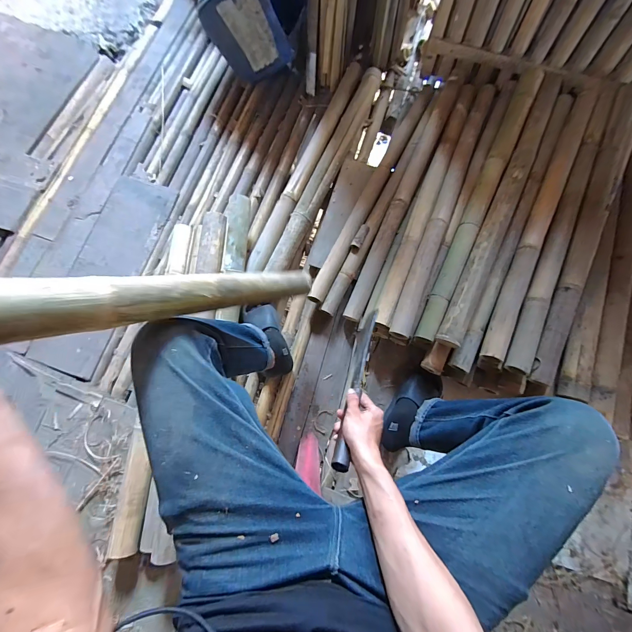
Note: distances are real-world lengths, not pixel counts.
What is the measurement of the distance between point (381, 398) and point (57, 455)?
104.0cm

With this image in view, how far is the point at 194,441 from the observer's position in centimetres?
43.8

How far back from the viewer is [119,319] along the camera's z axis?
0.413 metres

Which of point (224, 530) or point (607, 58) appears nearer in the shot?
point (224, 530)

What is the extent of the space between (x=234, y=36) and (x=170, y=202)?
24.66 inches

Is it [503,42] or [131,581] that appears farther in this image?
[503,42]

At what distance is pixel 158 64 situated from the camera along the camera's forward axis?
126.8 cm

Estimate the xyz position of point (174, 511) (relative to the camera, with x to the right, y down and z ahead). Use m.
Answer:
(-0.198, 0.272, 0.415)

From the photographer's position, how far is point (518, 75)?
105.4 centimetres

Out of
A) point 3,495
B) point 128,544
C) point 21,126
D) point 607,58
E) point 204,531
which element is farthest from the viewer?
point 21,126

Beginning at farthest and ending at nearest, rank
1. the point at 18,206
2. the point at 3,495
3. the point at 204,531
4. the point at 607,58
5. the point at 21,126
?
1. the point at 21,126
2. the point at 18,206
3. the point at 607,58
4. the point at 204,531
5. the point at 3,495

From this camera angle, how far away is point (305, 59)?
1.153 meters

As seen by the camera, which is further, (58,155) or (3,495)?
(58,155)

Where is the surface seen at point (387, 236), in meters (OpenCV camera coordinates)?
(0.239, -0.266, 0.996)

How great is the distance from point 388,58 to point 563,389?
1368 mm

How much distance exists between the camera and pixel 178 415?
442 millimetres

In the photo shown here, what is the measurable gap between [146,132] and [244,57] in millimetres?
482

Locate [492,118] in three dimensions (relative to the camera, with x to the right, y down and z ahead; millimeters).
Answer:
(629, -704, 1063)

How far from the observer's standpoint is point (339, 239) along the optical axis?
1.007 metres

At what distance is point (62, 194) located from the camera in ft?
3.688

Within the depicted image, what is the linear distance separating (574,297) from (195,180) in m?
1.340

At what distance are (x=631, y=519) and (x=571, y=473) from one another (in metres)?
0.816

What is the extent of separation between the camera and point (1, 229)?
3.640 feet
